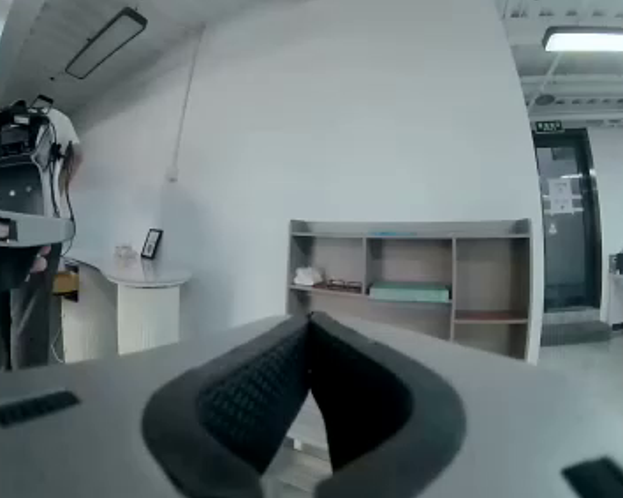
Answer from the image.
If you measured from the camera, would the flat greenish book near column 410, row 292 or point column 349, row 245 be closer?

the flat greenish book near column 410, row 292

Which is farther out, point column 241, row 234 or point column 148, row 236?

point column 148, row 236

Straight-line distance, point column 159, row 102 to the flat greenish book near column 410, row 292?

~2.155 meters

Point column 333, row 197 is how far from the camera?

~1.115 meters

